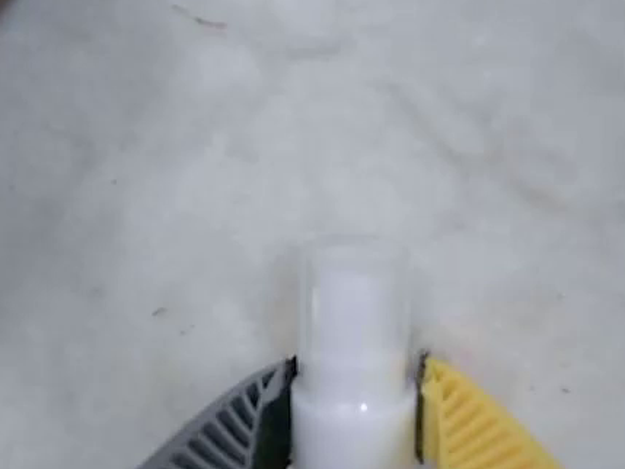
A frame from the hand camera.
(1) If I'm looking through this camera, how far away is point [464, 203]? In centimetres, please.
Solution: About 13.7 cm from the camera.
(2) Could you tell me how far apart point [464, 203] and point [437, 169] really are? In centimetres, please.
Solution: It's about 0.9 cm.
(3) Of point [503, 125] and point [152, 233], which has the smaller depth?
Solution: The nearer one is point [503, 125].
